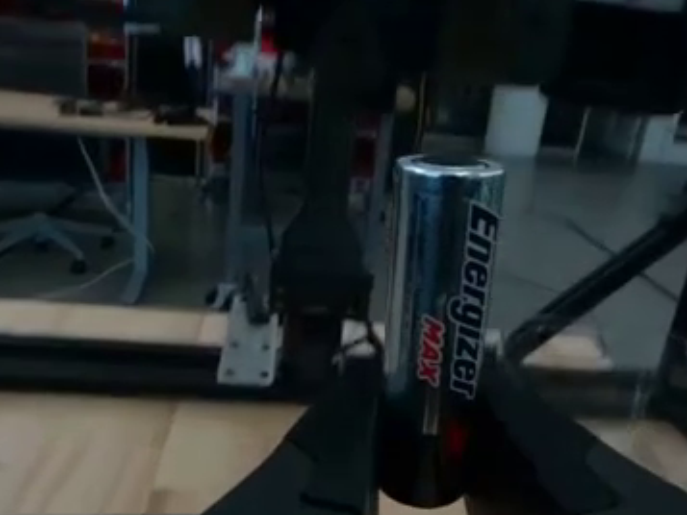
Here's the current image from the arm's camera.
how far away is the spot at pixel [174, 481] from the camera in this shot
17.9 inches.
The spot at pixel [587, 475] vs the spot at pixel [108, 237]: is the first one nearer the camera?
Yes.
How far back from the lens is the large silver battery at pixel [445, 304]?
3.3 inches.
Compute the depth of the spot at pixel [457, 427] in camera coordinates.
3.5 inches.
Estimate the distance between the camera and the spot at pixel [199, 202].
146.6 inches.
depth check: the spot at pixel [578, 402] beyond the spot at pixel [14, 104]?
No.
